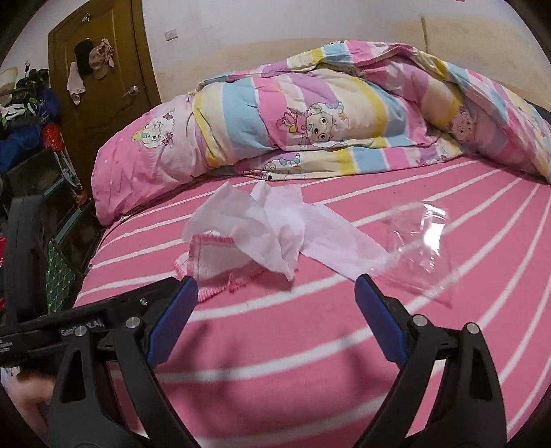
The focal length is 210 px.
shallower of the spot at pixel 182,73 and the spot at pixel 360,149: the spot at pixel 360,149
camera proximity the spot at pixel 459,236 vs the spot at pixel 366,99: the spot at pixel 459,236
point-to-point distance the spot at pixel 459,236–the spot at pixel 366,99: 13.0 inches
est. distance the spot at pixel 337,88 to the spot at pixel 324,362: 19.3 inches
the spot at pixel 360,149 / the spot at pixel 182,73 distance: 53.2 inches
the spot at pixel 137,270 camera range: 10.0 inches
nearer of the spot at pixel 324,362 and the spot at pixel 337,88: the spot at pixel 324,362
